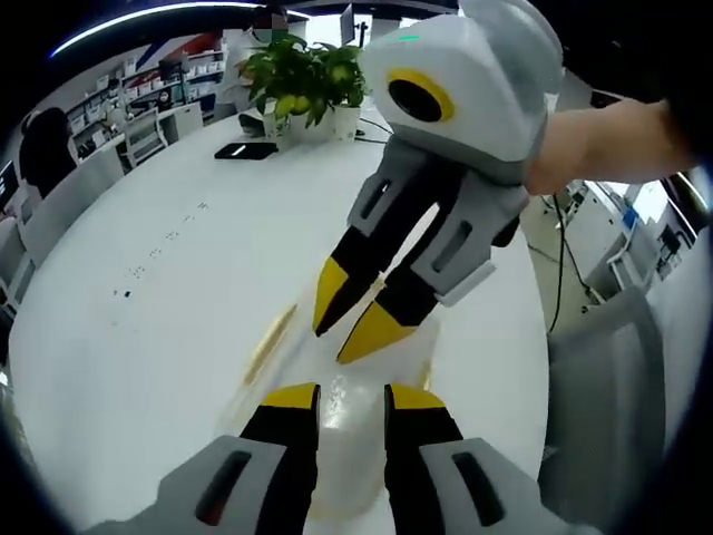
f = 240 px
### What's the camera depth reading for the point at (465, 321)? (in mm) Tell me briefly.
Somewhere near 257 mm.

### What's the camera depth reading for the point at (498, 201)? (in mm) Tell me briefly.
Somewhere near 88 mm.

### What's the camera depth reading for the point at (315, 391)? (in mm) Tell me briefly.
Somewhere near 101 mm.

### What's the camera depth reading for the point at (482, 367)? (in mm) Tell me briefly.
Somewhere near 219 mm.

